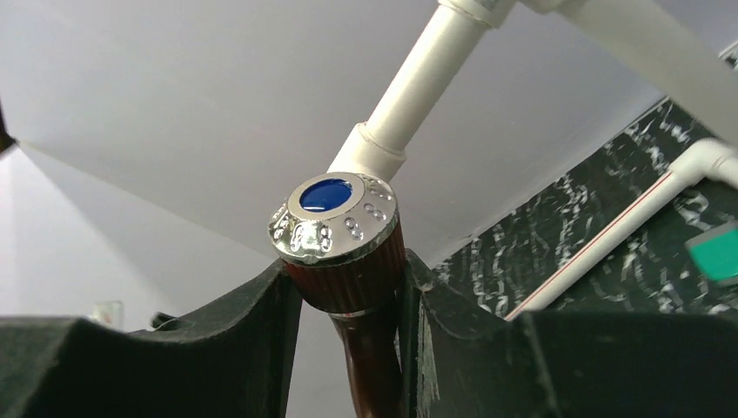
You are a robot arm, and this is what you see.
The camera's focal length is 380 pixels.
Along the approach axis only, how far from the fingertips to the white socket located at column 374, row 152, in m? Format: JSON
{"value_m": 0.066}

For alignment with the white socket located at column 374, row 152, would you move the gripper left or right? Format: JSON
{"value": "right"}

